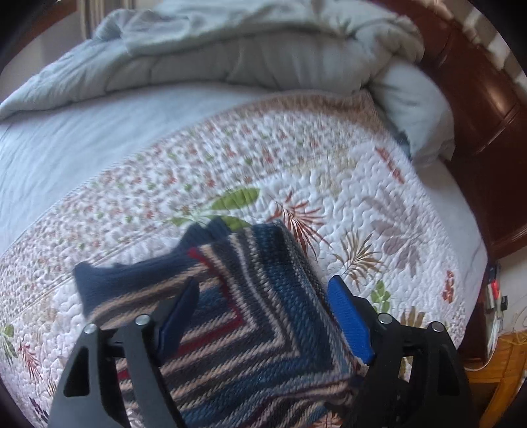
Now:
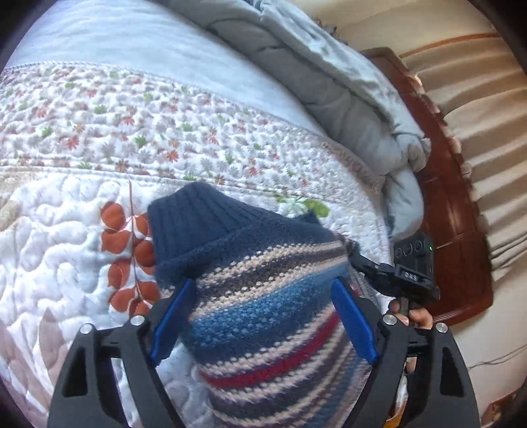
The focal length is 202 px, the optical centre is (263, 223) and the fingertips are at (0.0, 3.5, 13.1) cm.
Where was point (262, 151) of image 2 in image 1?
[156, 187]
